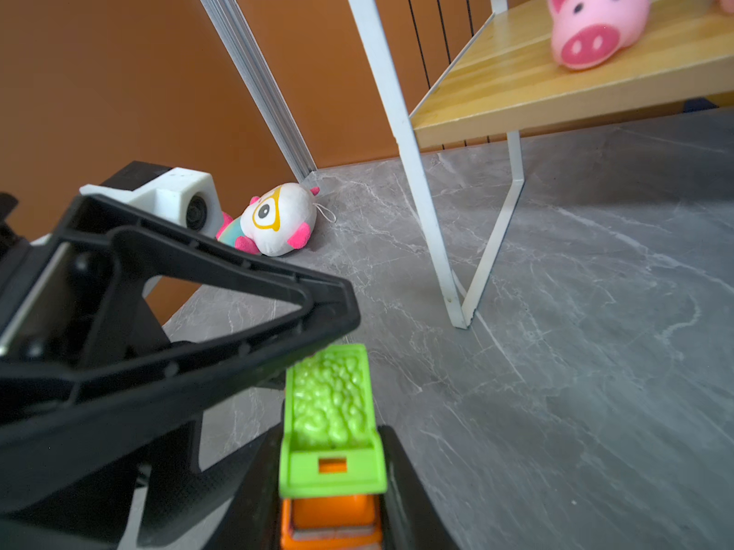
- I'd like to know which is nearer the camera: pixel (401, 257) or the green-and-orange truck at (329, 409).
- the green-and-orange truck at (329, 409)
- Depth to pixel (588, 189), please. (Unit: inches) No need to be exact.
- 13 in
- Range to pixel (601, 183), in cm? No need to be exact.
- 33 cm
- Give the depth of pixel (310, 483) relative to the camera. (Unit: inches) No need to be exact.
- 3 in
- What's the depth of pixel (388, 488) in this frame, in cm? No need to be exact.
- 7 cm
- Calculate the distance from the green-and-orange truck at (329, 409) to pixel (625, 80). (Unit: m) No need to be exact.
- 0.15 m
